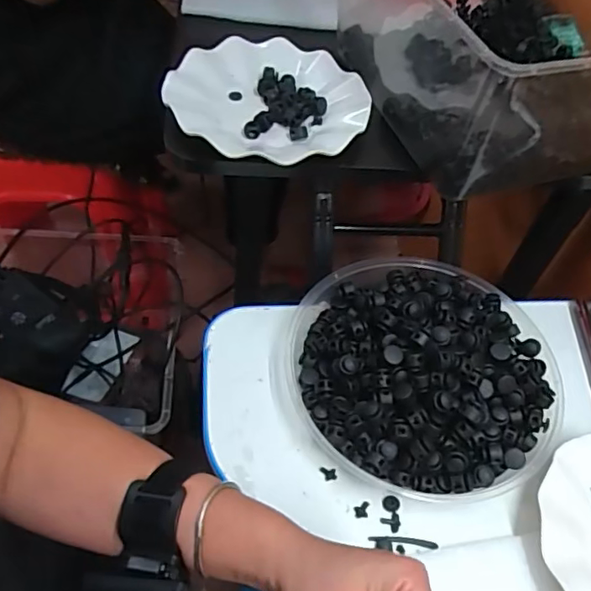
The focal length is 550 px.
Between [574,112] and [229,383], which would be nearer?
[229,383]

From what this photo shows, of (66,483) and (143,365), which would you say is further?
(143,365)

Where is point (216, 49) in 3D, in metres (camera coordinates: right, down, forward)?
(-0.080, -0.249, 0.578)

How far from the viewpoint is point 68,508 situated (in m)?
0.34

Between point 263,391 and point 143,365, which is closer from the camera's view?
point 263,391

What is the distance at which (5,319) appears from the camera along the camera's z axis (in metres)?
0.71

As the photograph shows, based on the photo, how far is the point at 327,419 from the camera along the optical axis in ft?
1.46

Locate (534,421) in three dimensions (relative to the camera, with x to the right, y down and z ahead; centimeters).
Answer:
(19.8, 10.5, 44.8)

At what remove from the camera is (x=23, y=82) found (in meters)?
0.78

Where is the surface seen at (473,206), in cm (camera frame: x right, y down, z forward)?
(31.2, -15.4, 96.9)

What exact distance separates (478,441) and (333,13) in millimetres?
521

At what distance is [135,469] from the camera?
0.34m

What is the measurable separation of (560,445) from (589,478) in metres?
0.03

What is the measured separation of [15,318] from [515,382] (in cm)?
60.4

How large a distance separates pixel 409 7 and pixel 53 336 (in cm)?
56.8

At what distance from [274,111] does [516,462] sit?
0.38 metres

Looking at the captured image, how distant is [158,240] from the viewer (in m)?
0.80

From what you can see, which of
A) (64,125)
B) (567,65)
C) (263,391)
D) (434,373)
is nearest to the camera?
(567,65)

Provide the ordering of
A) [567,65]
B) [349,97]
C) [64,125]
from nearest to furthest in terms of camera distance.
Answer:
1. [567,65]
2. [349,97]
3. [64,125]

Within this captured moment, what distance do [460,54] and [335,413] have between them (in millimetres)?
394

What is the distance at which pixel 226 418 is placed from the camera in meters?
0.46

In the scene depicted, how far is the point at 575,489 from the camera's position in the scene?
1.395 ft

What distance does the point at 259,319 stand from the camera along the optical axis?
0.53m
